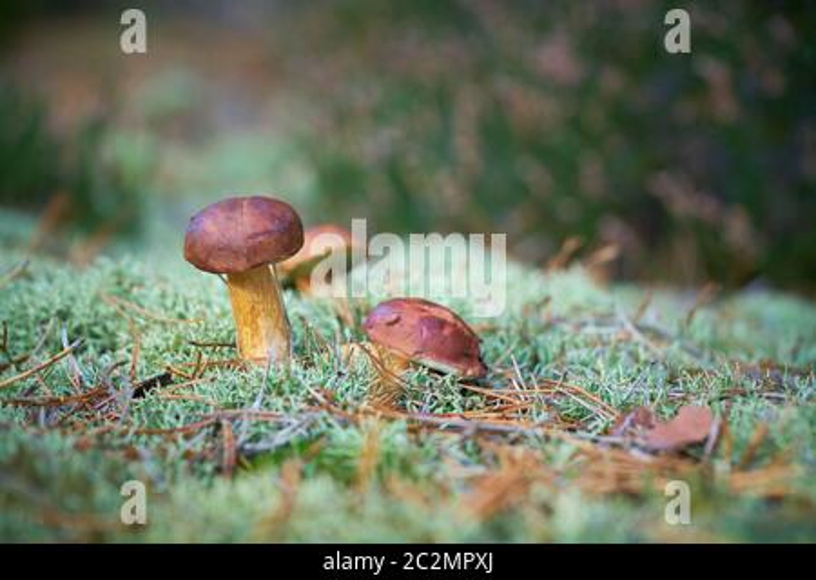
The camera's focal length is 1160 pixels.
Measured in 3D, the distance from the fallen leaf @ <680, 430> to the brown mushroom cap @ <427, 336> is 5 inches.
A ruler laid along the mushroom stem @ <260, 316> would read about 2 inches.
In reality, the mushroom stem @ <260, 316> is 1 inch wide.
